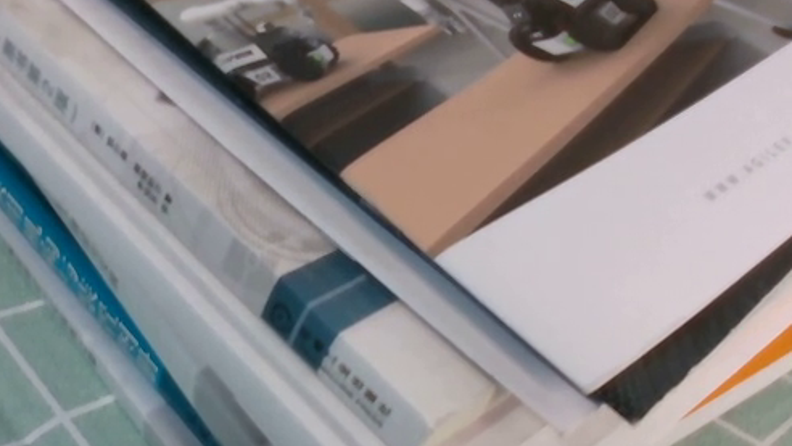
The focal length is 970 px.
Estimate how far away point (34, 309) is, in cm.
31.6
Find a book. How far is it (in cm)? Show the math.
Pixel: (338, 319)
Opposite edges: (160, 221), (226, 153)
Apparent span = √((226 − 160)² + (221 − 153)²) = 95 px
Real span ≈ 2.3 cm
Distance = focal length × real span ÷ apparent span = 970 × 2.3 ÷ 95 = 23.5 cm
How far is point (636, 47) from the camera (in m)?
0.281
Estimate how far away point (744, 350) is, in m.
0.278
